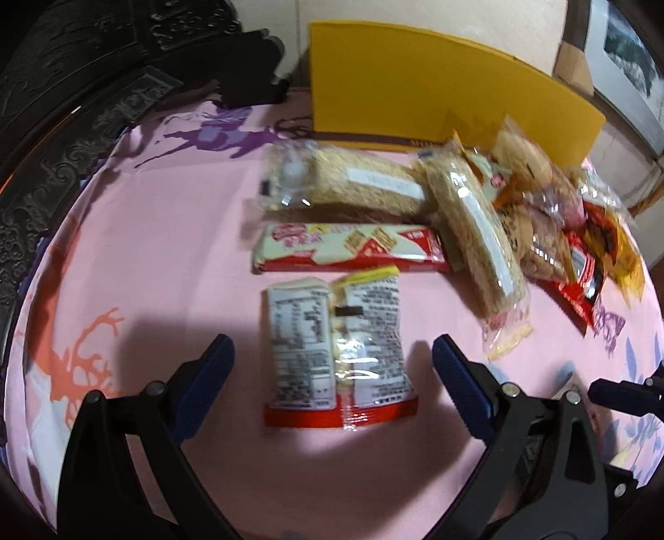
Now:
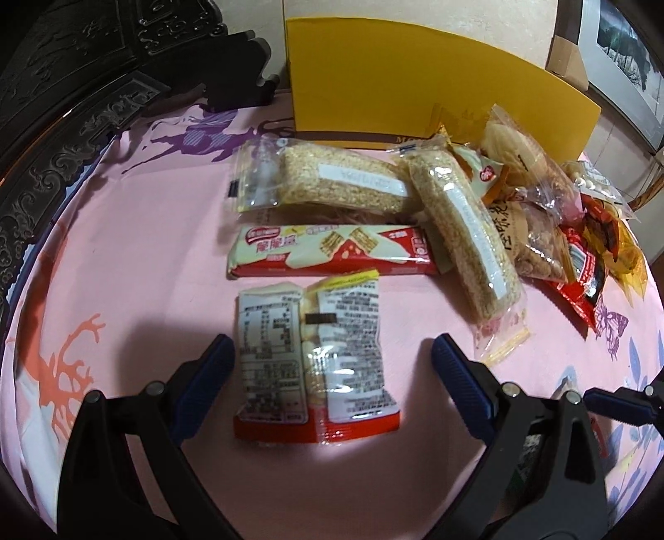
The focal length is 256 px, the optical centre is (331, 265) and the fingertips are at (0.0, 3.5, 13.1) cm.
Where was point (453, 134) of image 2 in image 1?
[464, 139]
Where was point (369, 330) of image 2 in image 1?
[391, 322]
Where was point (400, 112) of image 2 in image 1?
[415, 116]
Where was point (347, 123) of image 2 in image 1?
[364, 125]
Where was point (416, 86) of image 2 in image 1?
[431, 93]
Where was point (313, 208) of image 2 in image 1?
[336, 207]
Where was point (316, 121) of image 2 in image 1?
[335, 123]
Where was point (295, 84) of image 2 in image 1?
[316, 87]
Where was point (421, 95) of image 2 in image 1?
[436, 101]
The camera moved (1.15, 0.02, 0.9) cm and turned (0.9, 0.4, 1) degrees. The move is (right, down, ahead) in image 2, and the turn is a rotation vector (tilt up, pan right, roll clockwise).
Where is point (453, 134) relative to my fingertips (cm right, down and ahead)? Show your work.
Match in image 1: (464, 139)
Lens distortion: too large to triangulate
Depth ≈ 18.7 cm
Right of the camera ≈ 10.9 cm
Down from the camera ≈ -11.6 cm
From the fingertips = (right, down, depth) − fingertips = (10.9, -11.6, 18.7) − (0.0, 3.5, 13.1) = (10.9, -15.1, 5.6) cm
Between the fingers? no
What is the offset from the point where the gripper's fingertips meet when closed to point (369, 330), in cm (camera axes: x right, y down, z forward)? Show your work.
Match in image 1: (391, 322)
Lens distortion: small
With the camera's turn undone = (391, 322) rotated by (-0.9, -0.4, -1) degrees = (390, 325)
Shift in x = 390 − 369 = 21 px
Pixels from centre = 390 − 331 = 59 px
Depth = (focal length × move right − pixels from centre × move ahead) ÷ shift = (256 × 1.15 − 59 × 0.9) ÷ 21 = (294.4 − 53.1) ÷ 21 = 241.3 ÷ 21 = 11.5 cm
Right of the camera = (x − centre x) × depth ÷ focal length = (369 − 331) × 11.5 ÷ 256 = 1.7 cm
Down from the camera = (y − centre y) × depth ÷ focal length = (330 − 265) × 11.5 ÷ 256 = 2.9 cm
From the fingertips = (right, down, depth) − fingertips = (1.7, 2.9, 11.5) − (0.0, 3.5, 13.1) = (1.7, -0.6, -1.6) cm
Between the fingers? yes
